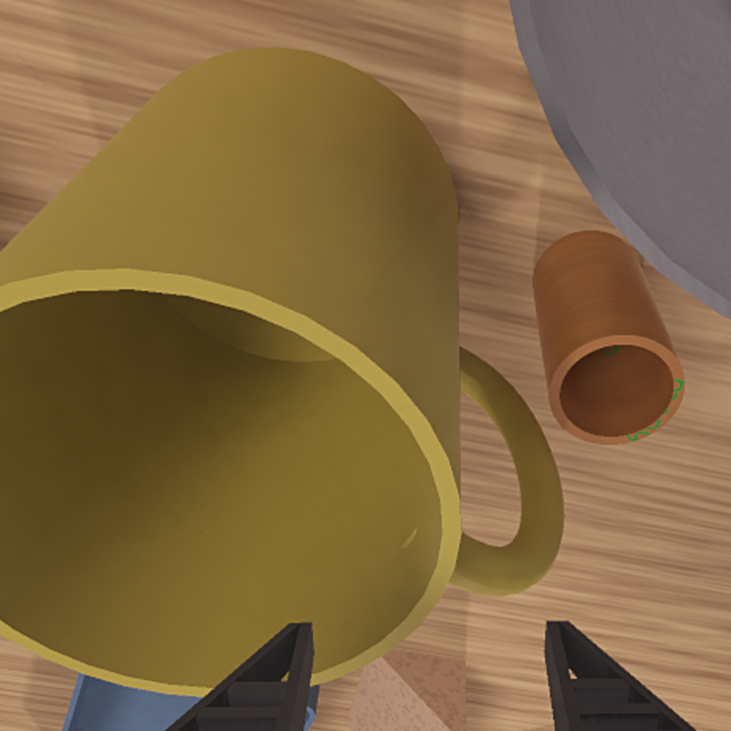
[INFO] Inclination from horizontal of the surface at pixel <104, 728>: 0 degrees
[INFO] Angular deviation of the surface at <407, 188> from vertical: 0 degrees
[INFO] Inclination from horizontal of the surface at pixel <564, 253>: 89 degrees
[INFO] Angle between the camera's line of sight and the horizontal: 56 degrees
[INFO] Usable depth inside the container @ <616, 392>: 50 mm
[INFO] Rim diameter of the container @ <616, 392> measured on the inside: 26 mm
